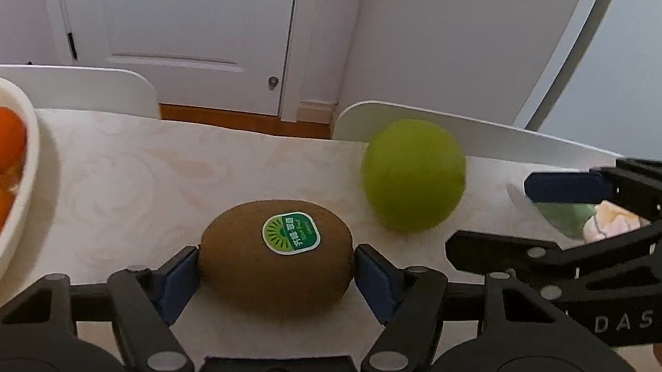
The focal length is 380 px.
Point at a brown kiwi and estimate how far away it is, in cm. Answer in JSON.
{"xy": [277, 257], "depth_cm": 12.9}
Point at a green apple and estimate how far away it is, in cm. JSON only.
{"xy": [413, 174], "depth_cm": 16.2}
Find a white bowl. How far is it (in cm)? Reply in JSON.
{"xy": [26, 172], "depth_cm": 14.8}
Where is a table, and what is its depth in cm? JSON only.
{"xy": [122, 172], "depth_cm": 19.4}
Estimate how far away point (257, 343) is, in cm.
14.5
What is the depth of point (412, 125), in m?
0.174
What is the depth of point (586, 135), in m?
0.288
